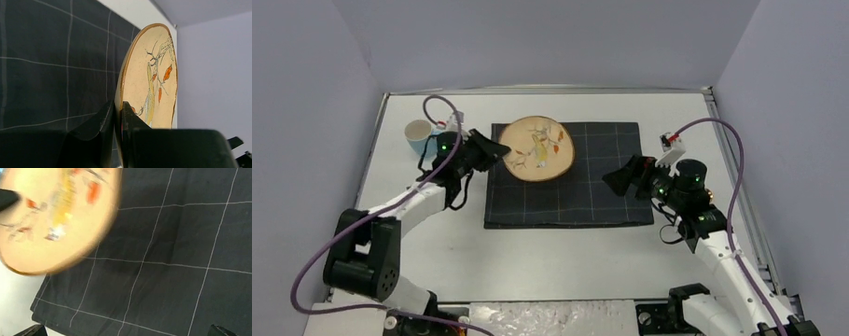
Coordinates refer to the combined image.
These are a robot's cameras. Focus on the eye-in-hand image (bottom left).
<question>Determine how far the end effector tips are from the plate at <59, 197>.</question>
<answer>The plate at <59, 197> lies roughly 23 cm from the fingertips.</answer>
